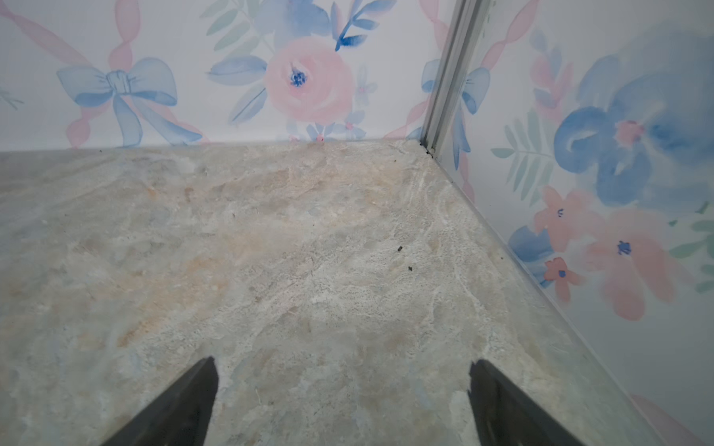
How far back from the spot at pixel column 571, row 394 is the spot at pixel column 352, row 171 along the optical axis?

Approximately 172 millimeters.

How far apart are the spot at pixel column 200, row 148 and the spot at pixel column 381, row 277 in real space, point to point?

I'd say 318 millimeters.

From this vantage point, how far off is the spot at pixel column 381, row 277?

Maybe 267 millimeters.

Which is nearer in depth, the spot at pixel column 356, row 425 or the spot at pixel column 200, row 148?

The spot at pixel column 356, row 425 is the nearer one.

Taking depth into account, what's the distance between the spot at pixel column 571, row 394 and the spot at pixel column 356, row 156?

Around 349 millimeters.

